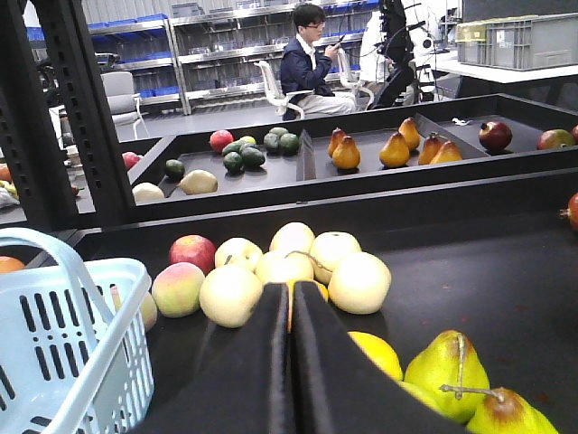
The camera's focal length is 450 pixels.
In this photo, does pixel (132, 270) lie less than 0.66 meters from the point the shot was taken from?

yep

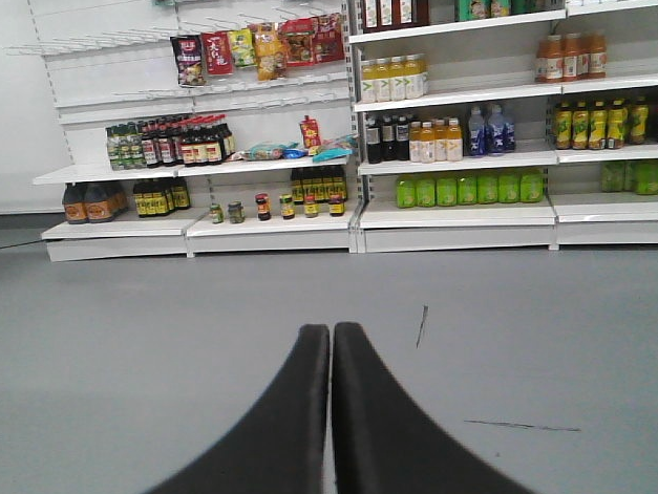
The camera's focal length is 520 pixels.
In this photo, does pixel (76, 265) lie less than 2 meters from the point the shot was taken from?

nope

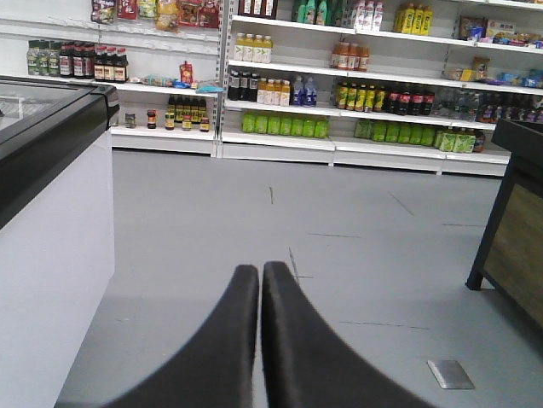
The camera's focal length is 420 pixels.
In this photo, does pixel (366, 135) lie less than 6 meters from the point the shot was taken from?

yep

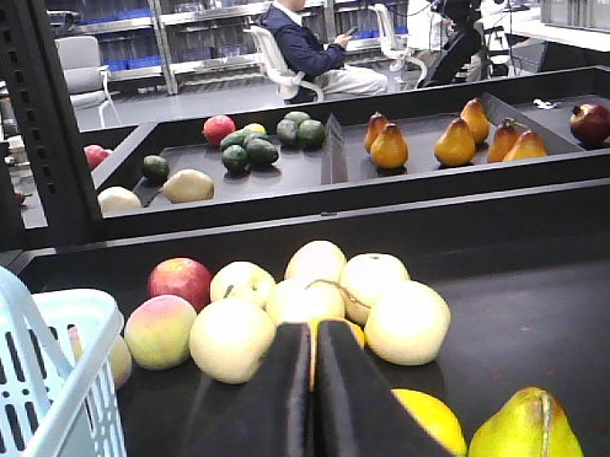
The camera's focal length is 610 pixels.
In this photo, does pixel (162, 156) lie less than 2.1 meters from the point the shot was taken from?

yep

